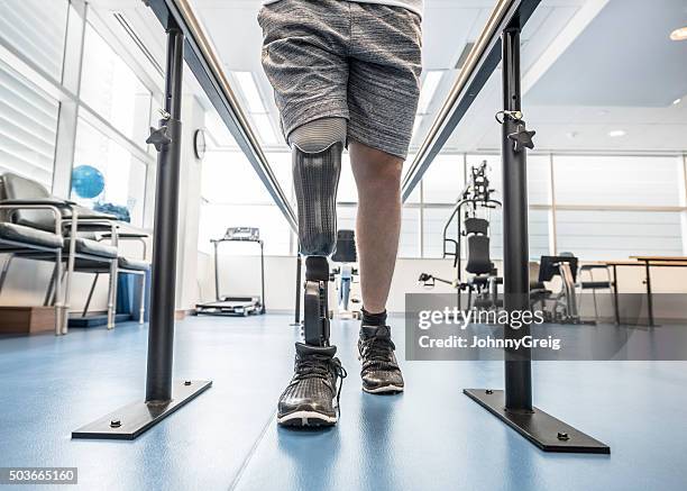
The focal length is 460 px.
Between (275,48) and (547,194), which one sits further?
(547,194)

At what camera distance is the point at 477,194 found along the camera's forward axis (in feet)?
14.6

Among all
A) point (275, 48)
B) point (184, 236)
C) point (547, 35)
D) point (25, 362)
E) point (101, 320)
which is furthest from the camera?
point (184, 236)

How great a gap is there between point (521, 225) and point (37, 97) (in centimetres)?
365

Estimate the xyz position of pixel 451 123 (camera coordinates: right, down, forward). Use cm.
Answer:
(29, -33, 122)

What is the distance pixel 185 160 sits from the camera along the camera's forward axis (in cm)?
503

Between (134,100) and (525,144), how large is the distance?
17.2 feet

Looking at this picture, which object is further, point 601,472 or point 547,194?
point 547,194

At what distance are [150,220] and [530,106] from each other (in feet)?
14.8

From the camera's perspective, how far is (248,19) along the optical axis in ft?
12.6

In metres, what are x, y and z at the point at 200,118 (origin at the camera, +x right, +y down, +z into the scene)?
(-1.71, -1.51, 5.47)

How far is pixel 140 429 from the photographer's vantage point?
0.63 metres

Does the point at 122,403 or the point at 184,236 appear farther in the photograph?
the point at 184,236

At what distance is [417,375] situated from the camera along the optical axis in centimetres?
116

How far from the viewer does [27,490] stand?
444 millimetres

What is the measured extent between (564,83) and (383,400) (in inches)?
188

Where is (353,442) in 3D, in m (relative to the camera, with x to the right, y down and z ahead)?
(0.01, 0.26, 0.61)

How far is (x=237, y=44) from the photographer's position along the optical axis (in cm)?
425

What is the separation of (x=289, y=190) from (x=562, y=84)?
13.2 feet

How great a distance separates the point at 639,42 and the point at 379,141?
4090 millimetres

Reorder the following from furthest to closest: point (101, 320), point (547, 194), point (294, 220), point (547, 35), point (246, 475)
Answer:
1. point (547, 194)
2. point (547, 35)
3. point (101, 320)
4. point (294, 220)
5. point (246, 475)

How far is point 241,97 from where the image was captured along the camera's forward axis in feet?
17.4

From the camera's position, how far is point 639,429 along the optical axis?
70cm
